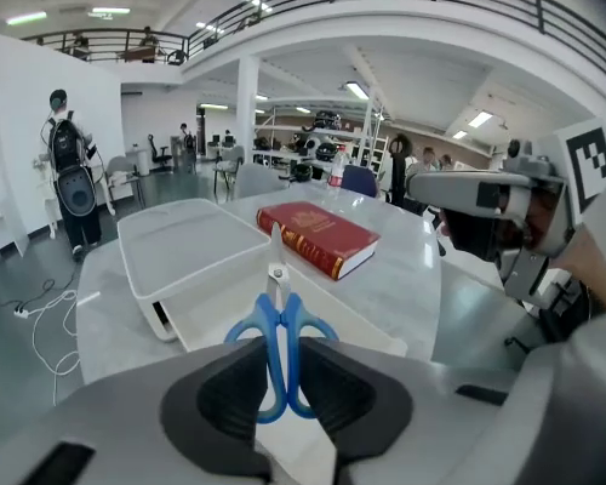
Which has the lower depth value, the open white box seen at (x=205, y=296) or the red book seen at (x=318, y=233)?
The open white box is nearer the lens.

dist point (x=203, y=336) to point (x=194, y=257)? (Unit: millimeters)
It's about 102 millimeters.

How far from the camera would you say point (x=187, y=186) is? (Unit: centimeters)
Looks like 331.0 centimeters.

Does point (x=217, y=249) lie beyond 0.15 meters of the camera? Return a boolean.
True

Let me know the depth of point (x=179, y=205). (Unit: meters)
About 0.342 meters.

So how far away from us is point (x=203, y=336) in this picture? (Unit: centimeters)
Maybe 19.3 centimeters.

